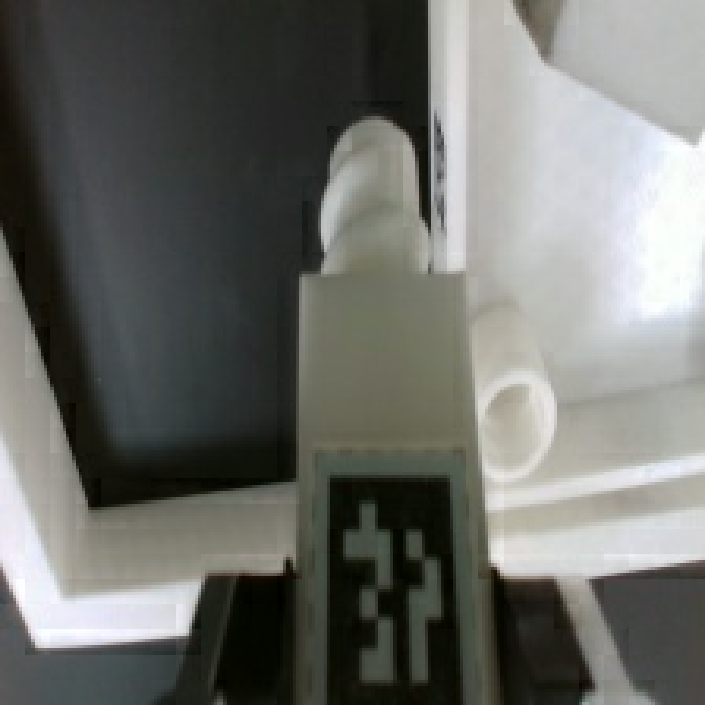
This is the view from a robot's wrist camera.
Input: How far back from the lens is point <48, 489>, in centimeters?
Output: approx. 21 cm
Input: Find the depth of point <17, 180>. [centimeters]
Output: approx. 18 cm
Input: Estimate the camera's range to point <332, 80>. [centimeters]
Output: approx. 17 cm
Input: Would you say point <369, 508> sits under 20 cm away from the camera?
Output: yes
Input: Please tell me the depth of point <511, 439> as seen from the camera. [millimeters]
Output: approx. 205 mm
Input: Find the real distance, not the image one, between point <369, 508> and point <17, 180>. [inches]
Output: approx. 7 in
